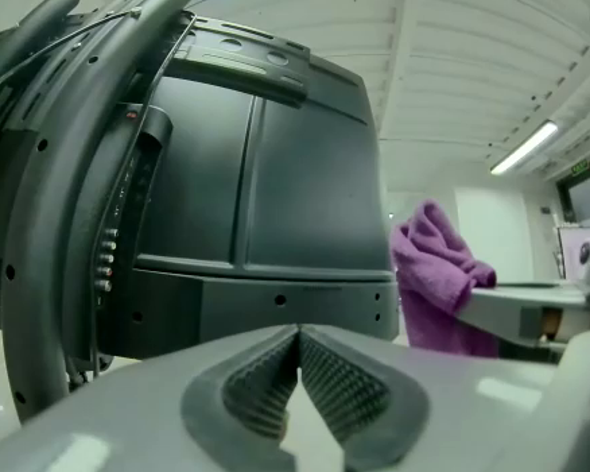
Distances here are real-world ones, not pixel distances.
Prompt: Based on this photo, what's the distance between the spot at pixel column 303, row 51 and the spot at pixel column 350, row 57?
Response: 172 cm

Prompt: Depth of the spot at pixel column 465, row 101 from the viewer?
Response: 153 cm

Prompt: What's the camera depth reading for the spot at pixel column 313, row 286?
Response: 25 cm

Prompt: The spot at pixel column 464, row 180 is it farther from camera than the spot at pixel column 477, row 277? Yes or no?
Response: Yes

Prompt: Report the depth difference of the spot at pixel column 350, row 57 with respect to the spot at pixel column 303, row 51.
Response: 110 cm

Prompt: What's the depth of the spot at pixel column 451, row 298 in this frame?
Response: 12 cm

Prompt: The spot at pixel column 451, row 298 from the spot at pixel column 477, row 277, distance?
Response: 3 cm

